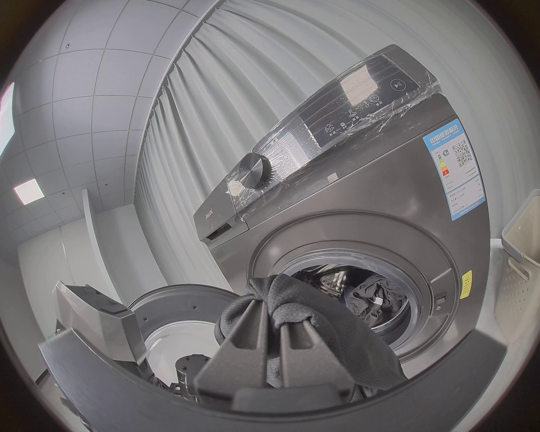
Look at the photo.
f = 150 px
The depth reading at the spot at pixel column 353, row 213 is 18.4 cm.
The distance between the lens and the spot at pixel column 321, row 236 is 22.5 cm.
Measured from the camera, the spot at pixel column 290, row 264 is 27.0 cm away.
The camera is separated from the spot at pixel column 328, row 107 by 15.5 cm.
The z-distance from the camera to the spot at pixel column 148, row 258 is 296.3 cm.
